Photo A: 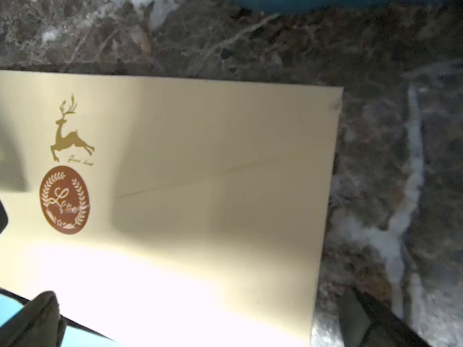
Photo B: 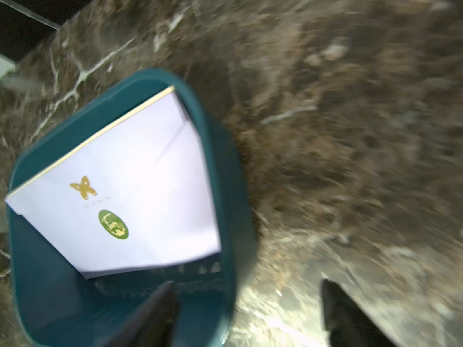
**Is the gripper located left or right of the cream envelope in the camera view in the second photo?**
Right.

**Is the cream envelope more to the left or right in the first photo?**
Left.

